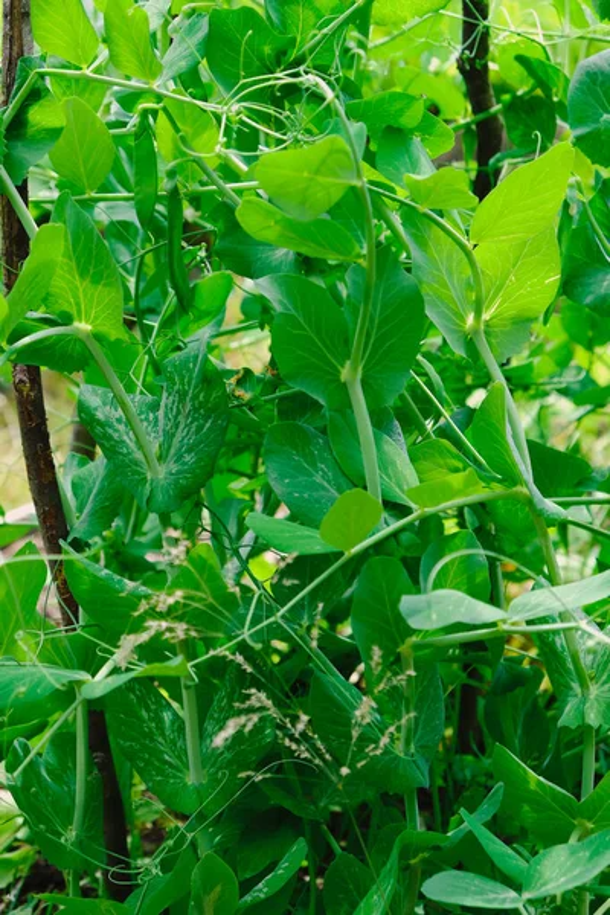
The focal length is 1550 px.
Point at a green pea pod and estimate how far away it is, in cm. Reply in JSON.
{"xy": [176, 246], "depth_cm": 78.4}
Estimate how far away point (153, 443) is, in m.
0.804
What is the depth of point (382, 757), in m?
0.761
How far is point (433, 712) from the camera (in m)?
0.782
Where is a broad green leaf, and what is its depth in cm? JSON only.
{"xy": [165, 429], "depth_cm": 80.3}
